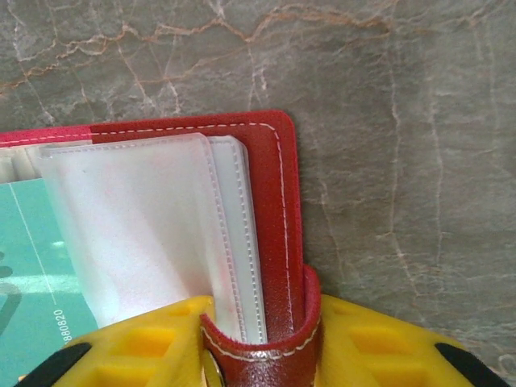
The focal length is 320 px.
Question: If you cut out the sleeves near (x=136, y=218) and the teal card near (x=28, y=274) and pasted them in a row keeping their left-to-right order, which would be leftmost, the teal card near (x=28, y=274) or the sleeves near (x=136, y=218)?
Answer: the teal card

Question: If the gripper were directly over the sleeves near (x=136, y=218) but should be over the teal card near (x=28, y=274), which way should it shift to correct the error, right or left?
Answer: left

